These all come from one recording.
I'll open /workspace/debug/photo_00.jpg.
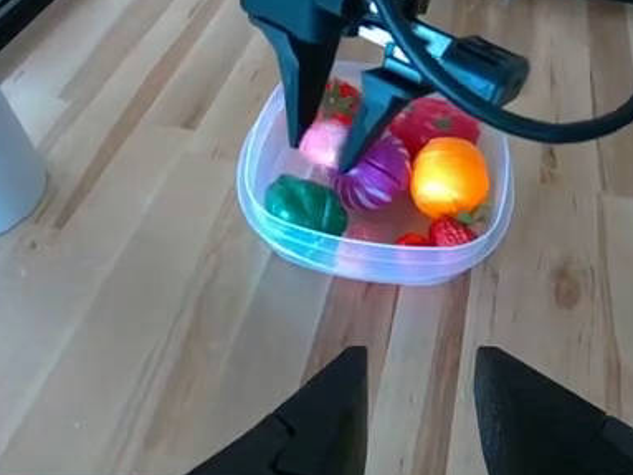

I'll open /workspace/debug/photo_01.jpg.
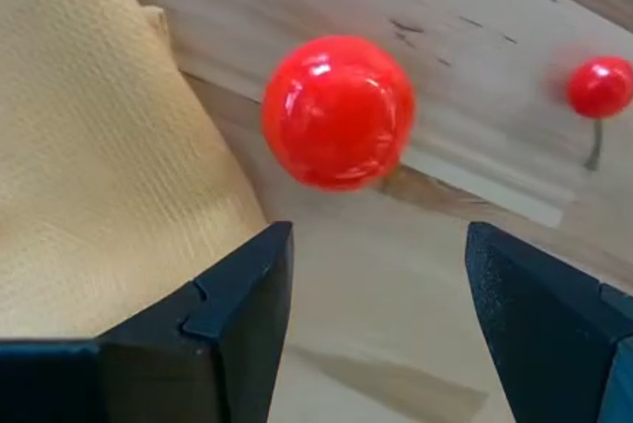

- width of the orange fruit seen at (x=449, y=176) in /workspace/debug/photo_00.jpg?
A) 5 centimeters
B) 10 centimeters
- A
